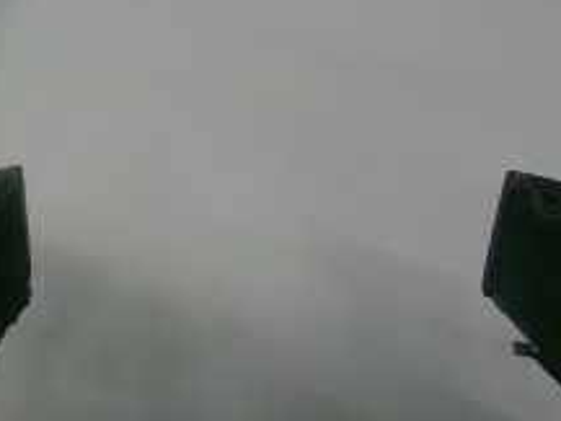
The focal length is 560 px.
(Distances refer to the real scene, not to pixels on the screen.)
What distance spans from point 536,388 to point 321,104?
101 millimetres

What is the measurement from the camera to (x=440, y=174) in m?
0.179

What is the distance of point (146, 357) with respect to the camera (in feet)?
0.405

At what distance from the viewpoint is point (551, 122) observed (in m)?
0.205

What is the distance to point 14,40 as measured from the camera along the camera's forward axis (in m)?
0.181

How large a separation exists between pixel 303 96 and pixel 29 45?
96mm

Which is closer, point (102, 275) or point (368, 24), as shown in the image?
point (102, 275)

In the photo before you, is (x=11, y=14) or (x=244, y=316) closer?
(x=244, y=316)

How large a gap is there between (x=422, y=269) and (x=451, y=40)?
116mm

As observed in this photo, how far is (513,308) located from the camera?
0.096 metres

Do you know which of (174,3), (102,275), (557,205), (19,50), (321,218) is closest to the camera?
(557,205)

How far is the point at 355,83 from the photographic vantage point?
0.658 ft

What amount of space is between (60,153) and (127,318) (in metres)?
0.056

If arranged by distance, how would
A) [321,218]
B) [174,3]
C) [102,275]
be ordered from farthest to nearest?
[174,3]
[321,218]
[102,275]

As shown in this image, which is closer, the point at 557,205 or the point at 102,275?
the point at 557,205

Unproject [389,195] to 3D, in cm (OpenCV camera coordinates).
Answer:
(3.1, -0.5, 16.9)

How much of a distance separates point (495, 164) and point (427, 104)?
1.20 inches

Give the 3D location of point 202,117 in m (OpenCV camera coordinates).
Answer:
(-0.025, -0.029, 0.175)

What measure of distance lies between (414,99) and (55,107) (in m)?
0.121

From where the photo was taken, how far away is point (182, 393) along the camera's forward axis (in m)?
0.121

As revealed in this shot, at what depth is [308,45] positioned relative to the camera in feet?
0.690

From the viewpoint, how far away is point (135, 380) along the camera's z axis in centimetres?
12.0

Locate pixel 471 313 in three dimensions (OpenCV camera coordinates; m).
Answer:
(0.046, 0.025, 0.149)
